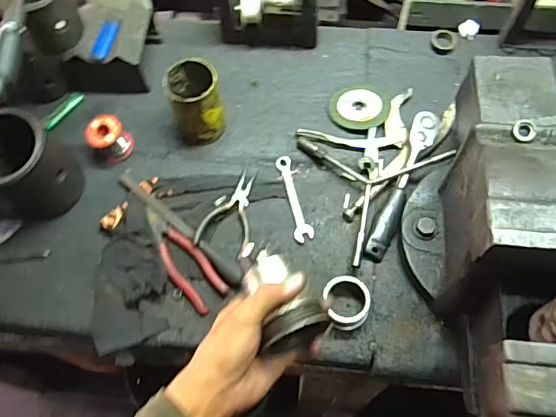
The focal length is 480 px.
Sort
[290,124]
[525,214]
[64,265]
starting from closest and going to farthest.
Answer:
[525,214], [64,265], [290,124]

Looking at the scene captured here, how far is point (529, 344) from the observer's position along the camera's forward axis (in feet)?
1.159

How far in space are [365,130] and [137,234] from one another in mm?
383

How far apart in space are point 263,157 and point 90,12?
369 mm

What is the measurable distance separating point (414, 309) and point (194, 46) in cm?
57.7

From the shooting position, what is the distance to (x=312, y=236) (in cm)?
68.9

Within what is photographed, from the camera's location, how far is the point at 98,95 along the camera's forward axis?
0.823m

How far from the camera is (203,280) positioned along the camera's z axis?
0.676 meters

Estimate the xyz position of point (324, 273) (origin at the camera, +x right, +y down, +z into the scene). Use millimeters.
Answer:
(65, 90, 670)

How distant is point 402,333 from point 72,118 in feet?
2.022

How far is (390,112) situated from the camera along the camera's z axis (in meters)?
0.777

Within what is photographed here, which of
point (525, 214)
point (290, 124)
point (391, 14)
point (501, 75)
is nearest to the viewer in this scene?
point (525, 214)

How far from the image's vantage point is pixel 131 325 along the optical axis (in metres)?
0.649

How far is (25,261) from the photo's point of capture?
0.709 metres

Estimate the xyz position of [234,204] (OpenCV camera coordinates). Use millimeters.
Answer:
(-64, -6, 710)

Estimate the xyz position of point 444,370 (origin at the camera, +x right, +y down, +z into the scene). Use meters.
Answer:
(0.210, 0.204, 0.608)

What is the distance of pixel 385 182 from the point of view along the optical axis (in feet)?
2.347

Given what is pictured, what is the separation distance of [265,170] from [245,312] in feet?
1.185

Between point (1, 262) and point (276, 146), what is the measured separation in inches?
17.54

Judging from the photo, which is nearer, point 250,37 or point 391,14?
point 250,37

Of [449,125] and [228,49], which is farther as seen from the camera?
[228,49]

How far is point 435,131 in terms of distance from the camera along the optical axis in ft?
2.402

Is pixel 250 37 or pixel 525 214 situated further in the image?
pixel 250 37
